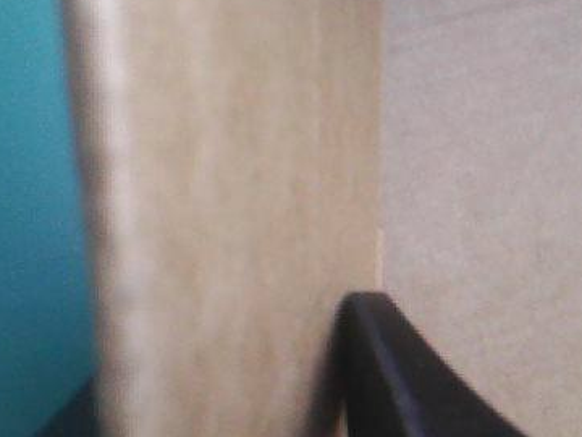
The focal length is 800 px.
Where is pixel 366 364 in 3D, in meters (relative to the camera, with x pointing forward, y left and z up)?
(0.102, -0.009, -0.018)

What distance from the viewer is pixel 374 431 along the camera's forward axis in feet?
0.330

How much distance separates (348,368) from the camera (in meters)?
0.117

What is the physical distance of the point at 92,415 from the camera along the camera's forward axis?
0.085 metres

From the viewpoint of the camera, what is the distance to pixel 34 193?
24.0 cm

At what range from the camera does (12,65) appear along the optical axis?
0.242 metres

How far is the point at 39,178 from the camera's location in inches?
9.45

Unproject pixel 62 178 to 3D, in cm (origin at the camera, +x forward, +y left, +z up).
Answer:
(24.1, 6.9, 1.2)

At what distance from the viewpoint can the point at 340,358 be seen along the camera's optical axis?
124 millimetres

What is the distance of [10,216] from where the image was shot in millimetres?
238

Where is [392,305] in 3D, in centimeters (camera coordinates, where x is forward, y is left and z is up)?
(11.4, -1.4, -1.2)

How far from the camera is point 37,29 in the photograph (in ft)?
0.801
